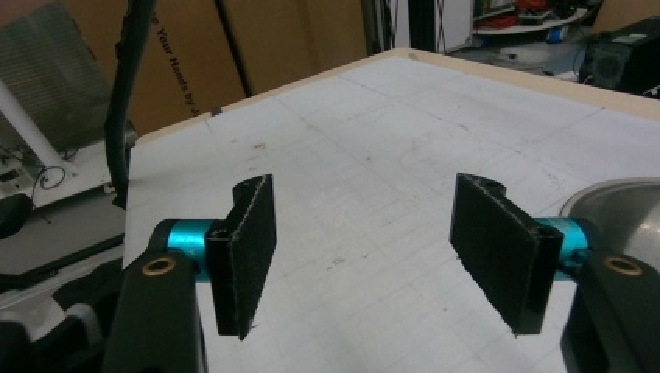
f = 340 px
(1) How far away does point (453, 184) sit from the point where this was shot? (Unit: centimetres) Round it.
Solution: I'd estimate 30 cm.
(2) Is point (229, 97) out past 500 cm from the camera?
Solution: no
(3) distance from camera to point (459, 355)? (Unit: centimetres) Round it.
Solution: Maybe 18 cm.
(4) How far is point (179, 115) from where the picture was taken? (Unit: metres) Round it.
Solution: 1.87 m or so.
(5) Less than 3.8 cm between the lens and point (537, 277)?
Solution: no
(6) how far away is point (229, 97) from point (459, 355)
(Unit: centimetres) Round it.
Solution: About 200 cm apart.
